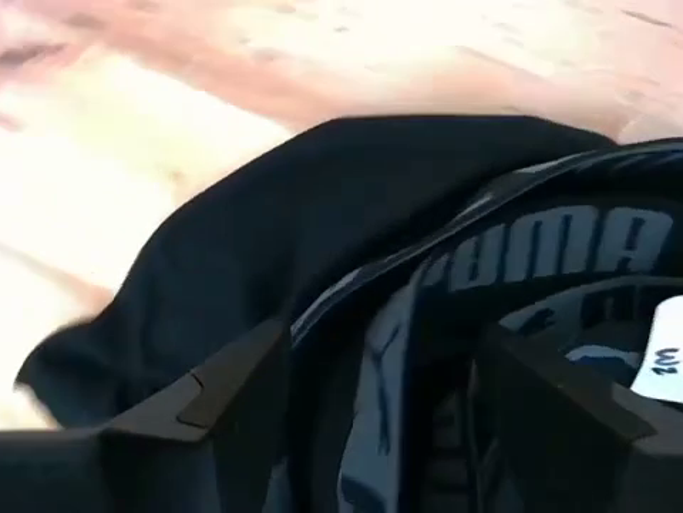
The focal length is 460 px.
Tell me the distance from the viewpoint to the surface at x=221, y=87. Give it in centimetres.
14.7
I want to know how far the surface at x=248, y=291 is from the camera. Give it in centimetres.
15.4
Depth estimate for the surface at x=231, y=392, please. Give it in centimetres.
6.7
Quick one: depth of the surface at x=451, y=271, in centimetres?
10.8
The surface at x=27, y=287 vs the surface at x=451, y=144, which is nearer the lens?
surface at x=451, y=144
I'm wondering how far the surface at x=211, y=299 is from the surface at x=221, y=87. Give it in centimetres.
7.0
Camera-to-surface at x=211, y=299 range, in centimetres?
15.9
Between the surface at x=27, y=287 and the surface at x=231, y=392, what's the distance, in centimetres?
16.7
